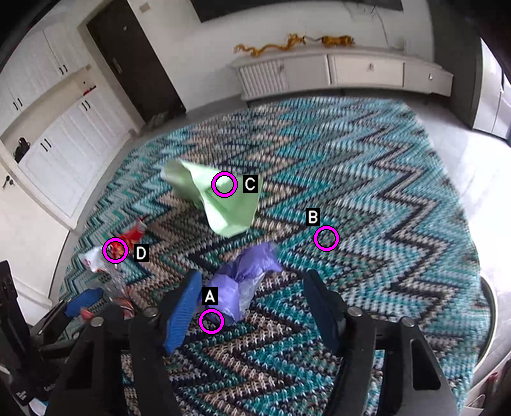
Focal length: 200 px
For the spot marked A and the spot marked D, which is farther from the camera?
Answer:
spot marked D
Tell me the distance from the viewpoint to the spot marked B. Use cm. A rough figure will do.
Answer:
15
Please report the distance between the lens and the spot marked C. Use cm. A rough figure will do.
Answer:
16
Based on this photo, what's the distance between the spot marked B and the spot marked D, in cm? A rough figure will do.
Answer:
23
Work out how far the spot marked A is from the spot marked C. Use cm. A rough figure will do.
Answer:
11
